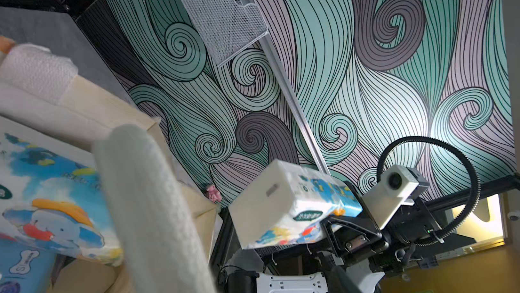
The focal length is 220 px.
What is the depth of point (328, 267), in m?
0.579
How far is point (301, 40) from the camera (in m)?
0.579
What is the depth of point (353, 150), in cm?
70.8
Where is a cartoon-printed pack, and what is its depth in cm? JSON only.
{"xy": [33, 200], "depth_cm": 16.2}
